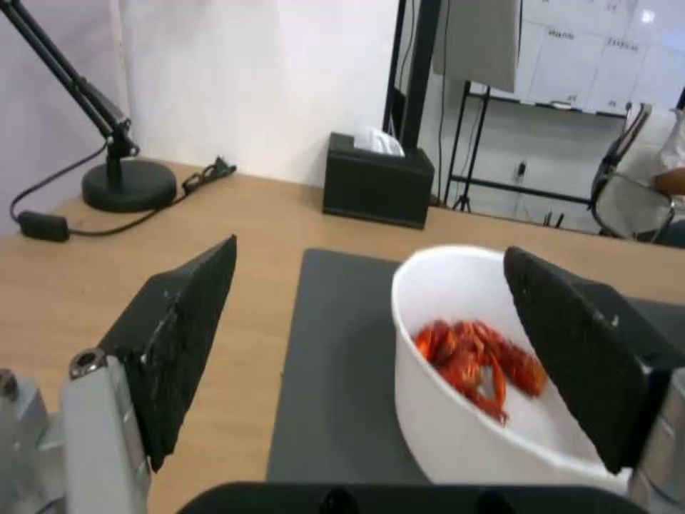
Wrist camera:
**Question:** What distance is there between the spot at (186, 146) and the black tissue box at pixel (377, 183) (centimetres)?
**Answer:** 42.4 cm.

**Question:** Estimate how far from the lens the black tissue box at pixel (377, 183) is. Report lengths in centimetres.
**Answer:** 65.4 cm.

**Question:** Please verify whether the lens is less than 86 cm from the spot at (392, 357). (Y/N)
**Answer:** Y.

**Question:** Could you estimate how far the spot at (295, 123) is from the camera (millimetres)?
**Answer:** 722 mm.

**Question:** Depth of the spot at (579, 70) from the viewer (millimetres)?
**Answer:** 2637 mm.

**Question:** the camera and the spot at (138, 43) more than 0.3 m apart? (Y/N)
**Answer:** Y.

